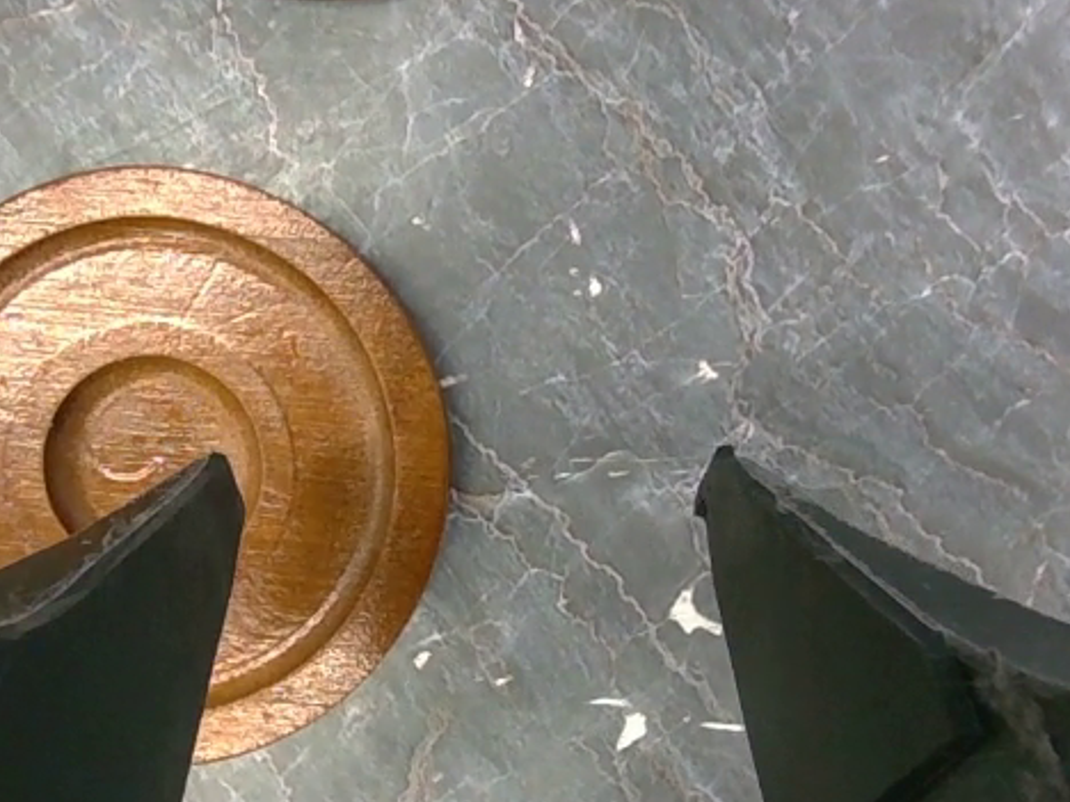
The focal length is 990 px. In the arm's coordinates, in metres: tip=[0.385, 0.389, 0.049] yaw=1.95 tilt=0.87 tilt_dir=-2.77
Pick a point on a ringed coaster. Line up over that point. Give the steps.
Ringed coaster: pixel (145, 327)
Going straight down, the gripper lands at: (470, 451)
Error right in the image ≈ -0.060 m
Error up in the image ≈ 0.023 m
Image right, in the arm's axes = (cos(yaw), sin(yaw)) = (cos(1.95), sin(1.95)) = (-0.370, 0.929)
Image up, in the arm's axes = (-sin(yaw), cos(yaw)) = (-0.929, -0.370)
Move = error right × image right + error up × image up = -0.060 × (-0.370, 0.929) + 0.023 × (-0.929, -0.370) = (0.001, -0.064) m
New position = tip + move = (0.385, 0.389) + (0.001, -0.064) = (0.386, 0.325) m
Length of the move = √(0.001² + (-0.064)²) = 0.064 m
Already lined up (within 0.02 m)? 0.064 ≥ 0.02, so no
